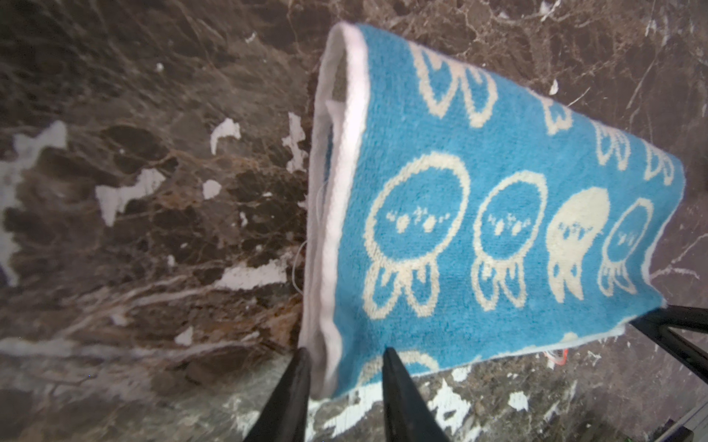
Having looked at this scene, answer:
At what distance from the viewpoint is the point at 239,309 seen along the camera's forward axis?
0.097 meters

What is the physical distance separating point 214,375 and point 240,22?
121mm

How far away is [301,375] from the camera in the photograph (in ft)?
0.259

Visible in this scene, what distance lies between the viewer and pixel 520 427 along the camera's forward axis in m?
0.185

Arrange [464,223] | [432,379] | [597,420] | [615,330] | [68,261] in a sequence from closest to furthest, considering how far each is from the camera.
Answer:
[68,261]
[464,223]
[432,379]
[615,330]
[597,420]

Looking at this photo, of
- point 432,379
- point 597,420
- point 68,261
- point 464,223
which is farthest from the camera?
point 597,420

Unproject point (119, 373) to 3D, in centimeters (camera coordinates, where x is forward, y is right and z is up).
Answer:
(8.5, -7.7, -4.9)

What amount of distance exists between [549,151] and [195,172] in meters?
0.149

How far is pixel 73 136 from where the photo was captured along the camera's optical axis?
72 mm

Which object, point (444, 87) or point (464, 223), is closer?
point (444, 87)

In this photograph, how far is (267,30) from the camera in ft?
0.285

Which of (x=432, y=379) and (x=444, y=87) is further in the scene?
(x=432, y=379)

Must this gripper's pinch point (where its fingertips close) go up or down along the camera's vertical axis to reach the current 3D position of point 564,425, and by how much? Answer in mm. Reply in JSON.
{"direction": "down", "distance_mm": 112}

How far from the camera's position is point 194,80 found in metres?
0.081

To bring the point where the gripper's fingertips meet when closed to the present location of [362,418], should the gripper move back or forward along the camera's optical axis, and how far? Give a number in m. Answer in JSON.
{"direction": "forward", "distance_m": 0.033}

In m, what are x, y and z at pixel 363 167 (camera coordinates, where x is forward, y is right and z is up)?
(0.079, 0.006, 0.016)

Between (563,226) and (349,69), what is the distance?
148 mm

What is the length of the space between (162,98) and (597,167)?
0.201 m

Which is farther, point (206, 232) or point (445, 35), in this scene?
point (445, 35)

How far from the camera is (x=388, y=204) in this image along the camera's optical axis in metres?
0.090

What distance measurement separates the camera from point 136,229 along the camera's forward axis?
81 millimetres

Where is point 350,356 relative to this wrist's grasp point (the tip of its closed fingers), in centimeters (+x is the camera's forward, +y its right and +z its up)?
(0.2, 0.3, 0.2)

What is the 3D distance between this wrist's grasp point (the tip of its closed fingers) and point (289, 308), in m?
0.030

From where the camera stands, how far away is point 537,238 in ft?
0.445

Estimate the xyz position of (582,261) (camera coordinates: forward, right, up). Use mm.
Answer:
(158, 152, -24)

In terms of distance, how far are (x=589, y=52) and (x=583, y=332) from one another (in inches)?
6.47

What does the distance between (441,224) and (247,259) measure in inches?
3.13
